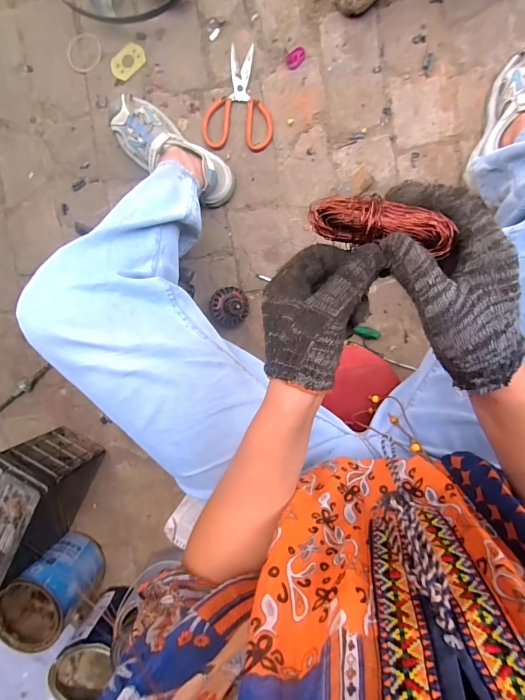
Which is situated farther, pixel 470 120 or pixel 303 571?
pixel 470 120

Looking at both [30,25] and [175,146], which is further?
[30,25]

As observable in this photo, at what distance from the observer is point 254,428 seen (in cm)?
29.5

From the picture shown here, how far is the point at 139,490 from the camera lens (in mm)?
838

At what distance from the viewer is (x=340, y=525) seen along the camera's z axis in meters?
0.320

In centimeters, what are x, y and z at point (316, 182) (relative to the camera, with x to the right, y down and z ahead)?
(10.7, -33.3, 72.7)

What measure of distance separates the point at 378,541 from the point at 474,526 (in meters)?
0.072

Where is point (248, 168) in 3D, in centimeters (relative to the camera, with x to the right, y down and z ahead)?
(-2.8, -36.5, 73.5)

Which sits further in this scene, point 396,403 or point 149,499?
point 149,499

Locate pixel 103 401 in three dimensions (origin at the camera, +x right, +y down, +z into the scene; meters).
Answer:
(-0.174, 0.057, 0.400)

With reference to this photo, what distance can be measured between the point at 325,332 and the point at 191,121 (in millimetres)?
670

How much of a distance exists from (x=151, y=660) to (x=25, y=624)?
78.7cm

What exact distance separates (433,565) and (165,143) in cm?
69.3

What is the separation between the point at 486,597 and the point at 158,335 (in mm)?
357

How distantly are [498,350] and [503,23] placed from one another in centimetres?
78.9

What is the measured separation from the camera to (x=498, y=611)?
0.214 m

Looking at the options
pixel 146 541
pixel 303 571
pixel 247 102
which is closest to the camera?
pixel 303 571

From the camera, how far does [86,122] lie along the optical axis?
74.4 cm

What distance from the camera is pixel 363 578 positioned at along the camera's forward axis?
255 millimetres

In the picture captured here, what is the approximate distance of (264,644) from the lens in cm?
20.6

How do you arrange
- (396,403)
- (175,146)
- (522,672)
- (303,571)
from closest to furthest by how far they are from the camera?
(522,672), (303,571), (396,403), (175,146)

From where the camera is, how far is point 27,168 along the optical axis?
763 millimetres

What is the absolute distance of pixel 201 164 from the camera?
0.662 meters
